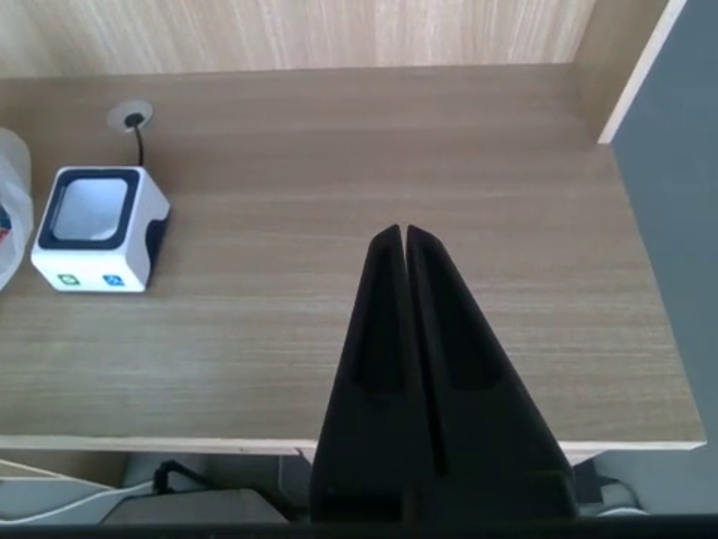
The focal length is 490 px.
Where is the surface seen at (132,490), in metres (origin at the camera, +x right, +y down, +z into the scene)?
(-0.472, 0.460, 1.013)

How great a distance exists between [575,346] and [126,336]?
400 millimetres

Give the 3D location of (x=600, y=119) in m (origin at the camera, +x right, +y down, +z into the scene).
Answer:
(0.270, -0.168, 0.541)

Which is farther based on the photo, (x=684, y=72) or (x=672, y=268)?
(x=684, y=72)

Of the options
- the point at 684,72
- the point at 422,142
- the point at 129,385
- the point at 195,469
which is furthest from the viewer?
the point at 684,72

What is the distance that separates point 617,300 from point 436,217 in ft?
0.608

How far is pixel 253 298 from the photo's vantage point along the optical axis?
0.457m

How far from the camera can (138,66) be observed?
630 mm

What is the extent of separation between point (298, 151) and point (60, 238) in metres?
0.255

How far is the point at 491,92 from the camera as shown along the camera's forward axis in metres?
0.589

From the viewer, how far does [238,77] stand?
2.048 feet

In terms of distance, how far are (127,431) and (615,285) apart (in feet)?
1.469

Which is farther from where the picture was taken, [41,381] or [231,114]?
[231,114]

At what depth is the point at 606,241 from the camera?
1.565 feet

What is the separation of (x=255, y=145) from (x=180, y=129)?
0.098 meters

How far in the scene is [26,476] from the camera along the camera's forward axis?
0.969m

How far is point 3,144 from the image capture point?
560 mm

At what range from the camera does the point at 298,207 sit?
512 mm

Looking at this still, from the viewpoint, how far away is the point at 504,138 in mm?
549

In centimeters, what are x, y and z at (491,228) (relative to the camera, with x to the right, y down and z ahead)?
(13.3, -4.1, 48.9)

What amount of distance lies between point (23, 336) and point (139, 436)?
16.1cm

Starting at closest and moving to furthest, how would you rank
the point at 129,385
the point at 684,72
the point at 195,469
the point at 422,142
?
the point at 129,385, the point at 422,142, the point at 195,469, the point at 684,72

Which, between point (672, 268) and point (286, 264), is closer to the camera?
point (286, 264)
